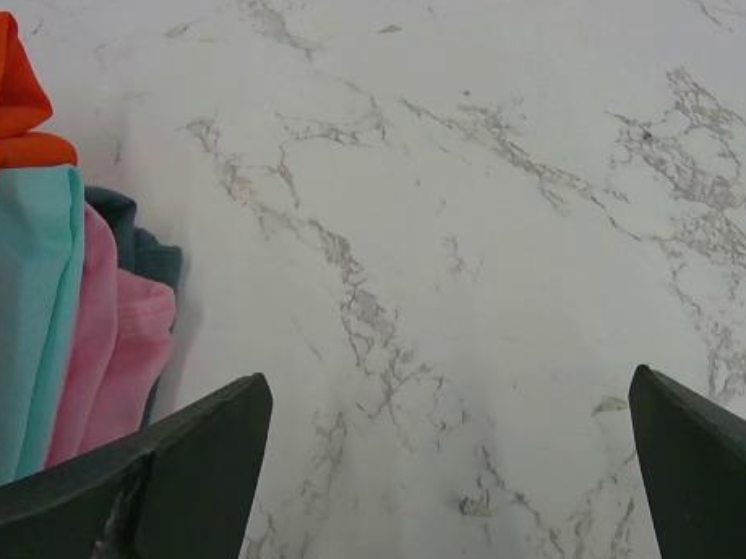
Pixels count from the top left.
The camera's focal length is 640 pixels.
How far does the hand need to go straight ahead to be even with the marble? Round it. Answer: 6 inches.
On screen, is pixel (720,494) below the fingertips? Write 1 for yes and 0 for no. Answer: 1.
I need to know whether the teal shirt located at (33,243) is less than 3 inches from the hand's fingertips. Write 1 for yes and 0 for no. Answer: 0
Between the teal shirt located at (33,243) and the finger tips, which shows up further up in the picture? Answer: The teal shirt located at (33,243).
